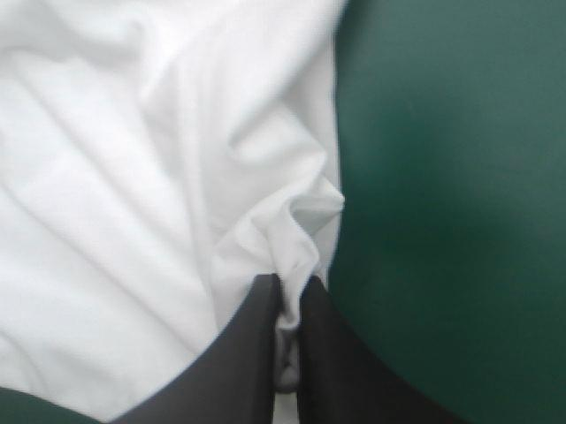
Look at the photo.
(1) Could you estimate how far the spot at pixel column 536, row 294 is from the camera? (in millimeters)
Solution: The camera is 163 mm from the spot at pixel column 536, row 294.
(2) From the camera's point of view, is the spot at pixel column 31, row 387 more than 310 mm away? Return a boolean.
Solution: false
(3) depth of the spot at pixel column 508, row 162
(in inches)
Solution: About 6.2 in from the camera.
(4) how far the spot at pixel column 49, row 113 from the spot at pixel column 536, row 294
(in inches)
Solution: About 8.6 in.
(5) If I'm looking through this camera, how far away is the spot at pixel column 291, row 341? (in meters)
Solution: About 0.108 m from the camera.
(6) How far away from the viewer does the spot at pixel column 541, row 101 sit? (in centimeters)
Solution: 15.1 cm, roughly.
